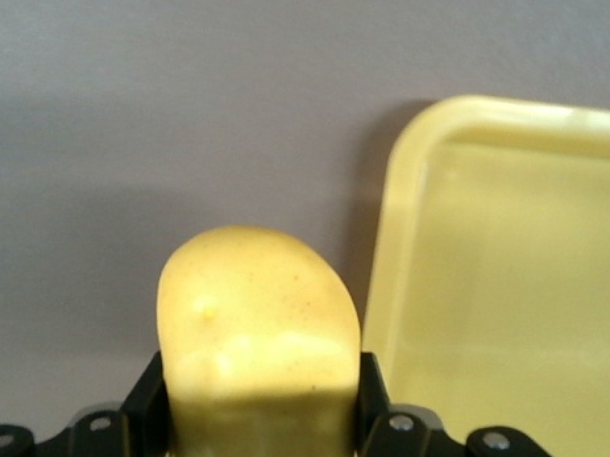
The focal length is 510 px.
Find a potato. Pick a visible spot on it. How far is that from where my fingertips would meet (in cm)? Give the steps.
Where the fingertips would meet: pixel (265, 399), depth ≈ 16.4 cm
Potato: pixel (257, 379), depth ≈ 11.9 cm
Ahead = object depth - fingertip depth = 11.9 - 16.4 = -4.5 cm
Right of the fingertips ≈ 0.1 cm
Down from the fingertips ≈ -2.2 cm
Straight-line distance = √(ahead² + right² + down²) = √((-4.5)² + 0.1² + (-2.2)²) = 5.0 cm
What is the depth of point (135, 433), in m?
0.124
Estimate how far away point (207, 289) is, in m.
0.127
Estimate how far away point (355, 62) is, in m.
0.251
